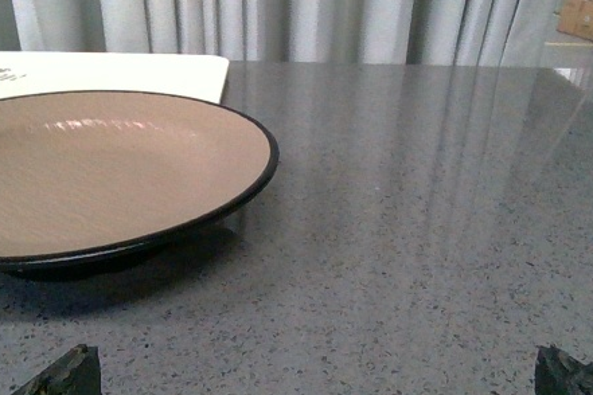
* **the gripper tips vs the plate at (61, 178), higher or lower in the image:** lower
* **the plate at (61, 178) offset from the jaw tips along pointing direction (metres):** 0.218
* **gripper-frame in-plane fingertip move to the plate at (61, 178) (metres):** left 0.129, then down 0.056
